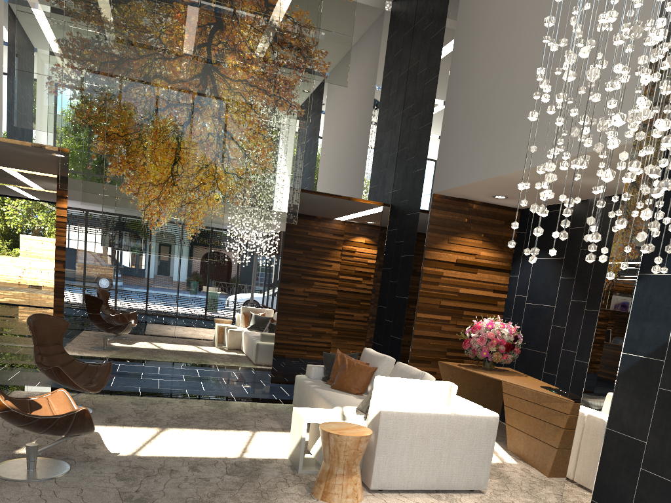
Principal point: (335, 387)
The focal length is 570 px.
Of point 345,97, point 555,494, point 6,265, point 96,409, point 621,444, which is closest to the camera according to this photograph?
point 621,444

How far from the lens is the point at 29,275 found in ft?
49.9

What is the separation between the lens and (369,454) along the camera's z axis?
4345 millimetres

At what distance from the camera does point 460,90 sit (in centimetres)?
653

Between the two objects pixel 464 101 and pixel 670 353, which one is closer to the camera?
pixel 670 353

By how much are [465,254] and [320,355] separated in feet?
15.7

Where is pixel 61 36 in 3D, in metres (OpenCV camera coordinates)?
(-2.89, -3.71, 5.98)

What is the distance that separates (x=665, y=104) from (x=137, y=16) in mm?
5392

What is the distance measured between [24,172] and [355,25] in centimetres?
609

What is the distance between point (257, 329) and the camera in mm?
8139

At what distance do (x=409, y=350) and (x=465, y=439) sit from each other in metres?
3.11

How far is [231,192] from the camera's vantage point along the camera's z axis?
6.79 metres

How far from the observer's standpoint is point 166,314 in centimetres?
773

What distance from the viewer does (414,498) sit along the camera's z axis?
4333 mm

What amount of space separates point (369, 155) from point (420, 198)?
1268mm

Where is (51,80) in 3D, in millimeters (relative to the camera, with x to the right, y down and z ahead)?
(-3033, -3272, 6033)

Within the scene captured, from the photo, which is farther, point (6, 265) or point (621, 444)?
point (6, 265)

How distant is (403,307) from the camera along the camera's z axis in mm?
7697

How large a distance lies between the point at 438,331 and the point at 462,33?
349cm

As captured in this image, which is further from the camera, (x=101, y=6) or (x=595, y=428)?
(x=101, y=6)

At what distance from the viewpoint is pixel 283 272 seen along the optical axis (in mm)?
10997

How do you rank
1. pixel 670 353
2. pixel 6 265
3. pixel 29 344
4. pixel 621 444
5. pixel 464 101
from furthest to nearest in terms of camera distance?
pixel 6 265 → pixel 29 344 → pixel 464 101 → pixel 621 444 → pixel 670 353

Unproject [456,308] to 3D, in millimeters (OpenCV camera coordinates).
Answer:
(1599, -1045, 7471)
